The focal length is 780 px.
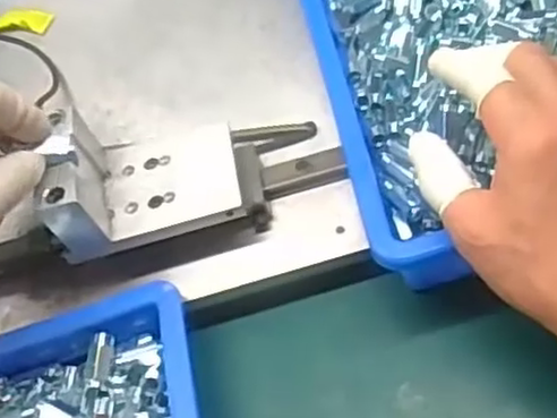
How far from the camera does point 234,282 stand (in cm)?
43.2

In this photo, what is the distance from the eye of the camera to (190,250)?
1.427ft

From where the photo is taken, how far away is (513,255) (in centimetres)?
32.0

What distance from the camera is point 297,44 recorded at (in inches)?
19.82

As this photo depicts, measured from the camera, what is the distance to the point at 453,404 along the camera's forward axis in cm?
38.5

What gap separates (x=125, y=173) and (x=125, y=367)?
102mm

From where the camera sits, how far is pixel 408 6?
1.622 feet

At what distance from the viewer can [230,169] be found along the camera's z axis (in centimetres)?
42.2

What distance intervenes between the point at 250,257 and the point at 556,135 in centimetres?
19.0

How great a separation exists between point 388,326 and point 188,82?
0.690 feet

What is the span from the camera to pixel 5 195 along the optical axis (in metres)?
0.362

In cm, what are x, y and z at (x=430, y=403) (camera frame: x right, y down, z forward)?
(7.8, 9.8, 38.8)

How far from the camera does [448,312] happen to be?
1.341 ft

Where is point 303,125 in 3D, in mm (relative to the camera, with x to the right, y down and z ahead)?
(17, -50, 459)

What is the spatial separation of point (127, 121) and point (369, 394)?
0.230 metres

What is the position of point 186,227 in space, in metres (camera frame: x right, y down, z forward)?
(-0.045, 0.009, 0.413)

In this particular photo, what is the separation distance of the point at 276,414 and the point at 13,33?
32.9 centimetres
